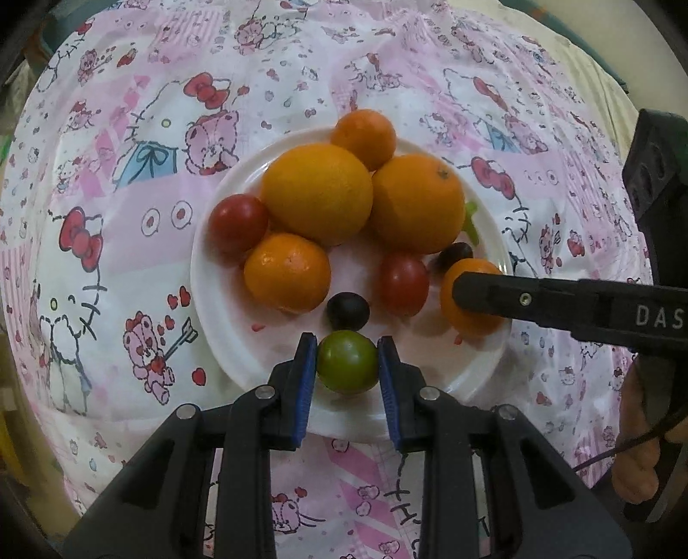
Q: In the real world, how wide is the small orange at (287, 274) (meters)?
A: ~0.041 meters.
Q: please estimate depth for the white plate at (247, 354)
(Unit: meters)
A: ~0.117 meters.
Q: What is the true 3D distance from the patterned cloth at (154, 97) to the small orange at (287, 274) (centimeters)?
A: ~22.4 centimeters.
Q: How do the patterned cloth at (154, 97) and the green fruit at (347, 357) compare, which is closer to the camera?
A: The green fruit.
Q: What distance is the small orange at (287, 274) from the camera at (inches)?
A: ~4.6 inches.
